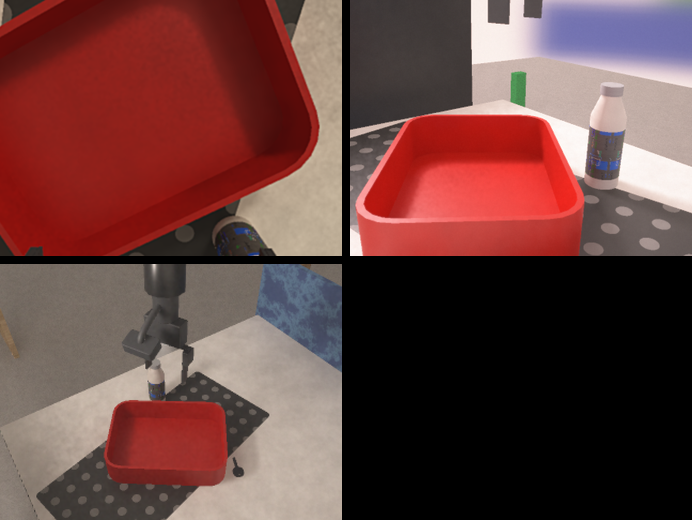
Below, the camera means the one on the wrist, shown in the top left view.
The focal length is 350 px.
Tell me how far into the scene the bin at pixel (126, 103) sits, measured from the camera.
About 351 mm from the camera.
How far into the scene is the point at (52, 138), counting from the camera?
Roughly 351 mm.
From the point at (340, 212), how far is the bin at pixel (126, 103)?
Looks like 267 mm.
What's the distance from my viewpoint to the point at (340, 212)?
The point at (340, 212) sits about 390 mm away.
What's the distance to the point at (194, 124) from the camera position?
Approximately 360 mm.
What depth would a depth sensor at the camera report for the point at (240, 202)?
About 380 mm.
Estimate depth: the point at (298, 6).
Looks like 352 mm.
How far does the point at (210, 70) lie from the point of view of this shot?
Depth: 352 mm.
